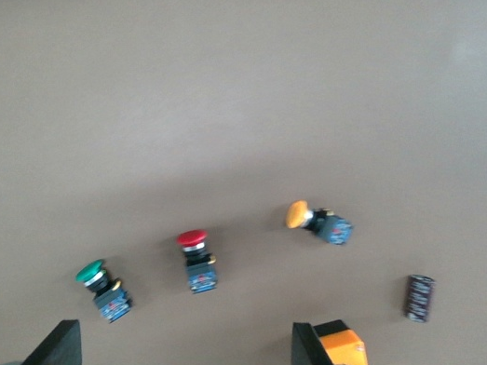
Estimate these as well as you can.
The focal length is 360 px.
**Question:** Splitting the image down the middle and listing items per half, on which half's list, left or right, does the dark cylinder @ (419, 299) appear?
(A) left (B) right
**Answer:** B

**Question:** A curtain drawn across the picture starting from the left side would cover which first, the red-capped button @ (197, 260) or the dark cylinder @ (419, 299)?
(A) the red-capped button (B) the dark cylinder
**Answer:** A

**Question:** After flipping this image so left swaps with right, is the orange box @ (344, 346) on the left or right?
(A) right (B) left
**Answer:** B

